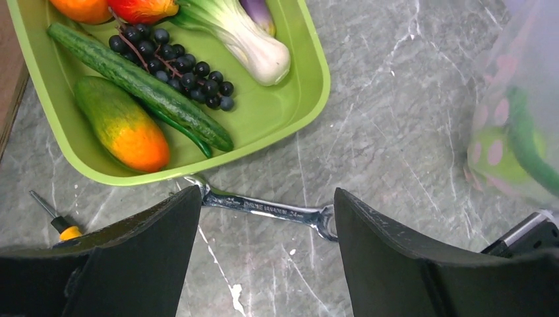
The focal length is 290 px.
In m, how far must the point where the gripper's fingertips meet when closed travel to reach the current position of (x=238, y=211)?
0.207

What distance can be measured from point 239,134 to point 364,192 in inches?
7.10

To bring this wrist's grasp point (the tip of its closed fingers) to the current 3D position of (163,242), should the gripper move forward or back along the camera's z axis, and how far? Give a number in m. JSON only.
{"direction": "back", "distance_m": 0.048}

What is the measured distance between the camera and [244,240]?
1.124 feet

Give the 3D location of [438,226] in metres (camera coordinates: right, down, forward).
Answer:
(0.219, 0.091, 0.387)

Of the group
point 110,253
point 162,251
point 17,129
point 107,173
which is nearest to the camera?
point 110,253

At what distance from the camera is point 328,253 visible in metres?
0.356

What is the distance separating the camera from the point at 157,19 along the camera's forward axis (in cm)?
32.7

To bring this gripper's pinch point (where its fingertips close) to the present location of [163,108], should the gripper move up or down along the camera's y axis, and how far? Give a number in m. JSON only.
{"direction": "up", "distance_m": 0.073}

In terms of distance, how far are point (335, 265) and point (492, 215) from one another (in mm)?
246

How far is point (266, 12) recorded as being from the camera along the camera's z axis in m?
0.361

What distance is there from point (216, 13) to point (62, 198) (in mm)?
271

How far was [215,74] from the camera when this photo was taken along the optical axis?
34.3 cm

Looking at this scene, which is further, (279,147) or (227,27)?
(279,147)

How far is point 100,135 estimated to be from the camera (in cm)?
28.4

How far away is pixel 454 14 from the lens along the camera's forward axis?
1.493 ft

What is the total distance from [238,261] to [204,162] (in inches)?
5.35

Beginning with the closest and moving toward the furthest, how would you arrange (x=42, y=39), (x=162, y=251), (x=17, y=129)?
1. (x=162, y=251)
2. (x=42, y=39)
3. (x=17, y=129)

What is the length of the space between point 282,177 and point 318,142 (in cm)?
6.8

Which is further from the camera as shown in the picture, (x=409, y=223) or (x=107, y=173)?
(x=409, y=223)

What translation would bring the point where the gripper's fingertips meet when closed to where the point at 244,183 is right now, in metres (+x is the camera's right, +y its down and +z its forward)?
(-0.036, 0.012, 0.205)

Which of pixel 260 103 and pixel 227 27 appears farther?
pixel 260 103

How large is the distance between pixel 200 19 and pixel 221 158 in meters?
0.173

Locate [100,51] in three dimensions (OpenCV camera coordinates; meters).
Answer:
(-0.186, -0.113, 0.294)

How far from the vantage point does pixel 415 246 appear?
7.5 centimetres

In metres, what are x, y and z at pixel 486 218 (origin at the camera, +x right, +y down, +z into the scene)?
(0.296, 0.083, 0.401)

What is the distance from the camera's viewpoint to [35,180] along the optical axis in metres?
0.316
